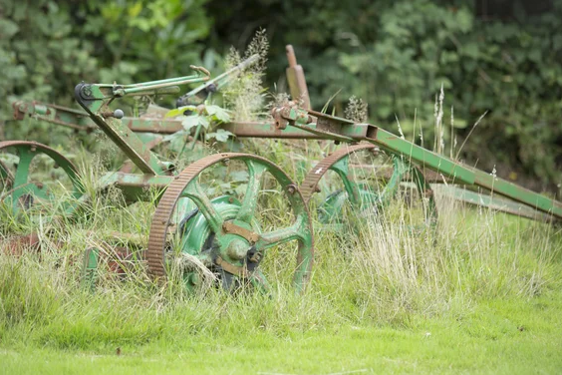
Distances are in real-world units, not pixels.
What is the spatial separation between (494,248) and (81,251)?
249cm

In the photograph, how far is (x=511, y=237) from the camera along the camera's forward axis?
18.2 ft

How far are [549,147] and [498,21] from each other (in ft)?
5.65

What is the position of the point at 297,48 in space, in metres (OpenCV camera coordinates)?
(0.22, -1.84, 10.65)

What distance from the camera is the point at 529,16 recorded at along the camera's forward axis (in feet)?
34.2

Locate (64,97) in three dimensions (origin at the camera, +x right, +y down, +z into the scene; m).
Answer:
(-2.52, -1.05, 9.35)

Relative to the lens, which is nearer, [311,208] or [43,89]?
[311,208]

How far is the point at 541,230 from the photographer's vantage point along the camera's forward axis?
5863 millimetres

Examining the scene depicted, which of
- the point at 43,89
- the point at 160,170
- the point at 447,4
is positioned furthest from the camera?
the point at 447,4

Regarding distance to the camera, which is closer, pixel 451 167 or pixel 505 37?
pixel 451 167

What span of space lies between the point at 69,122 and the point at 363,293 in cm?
263

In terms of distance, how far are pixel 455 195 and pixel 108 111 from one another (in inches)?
107

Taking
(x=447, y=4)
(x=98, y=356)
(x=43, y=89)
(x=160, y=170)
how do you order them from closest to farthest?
(x=98, y=356) → (x=160, y=170) → (x=43, y=89) → (x=447, y=4)

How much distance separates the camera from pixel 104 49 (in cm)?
992

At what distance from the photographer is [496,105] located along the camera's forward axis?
991 centimetres

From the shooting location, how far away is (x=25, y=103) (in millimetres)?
5382

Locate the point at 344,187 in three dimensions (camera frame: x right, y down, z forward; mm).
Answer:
(418, -3, 5312)

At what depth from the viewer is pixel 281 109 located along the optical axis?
13.2 ft

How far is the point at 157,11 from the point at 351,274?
5687 mm

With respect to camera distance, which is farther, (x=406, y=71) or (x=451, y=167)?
(x=406, y=71)

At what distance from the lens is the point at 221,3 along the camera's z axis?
37.8 feet

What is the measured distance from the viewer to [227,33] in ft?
38.4

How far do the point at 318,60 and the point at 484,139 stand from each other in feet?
7.58
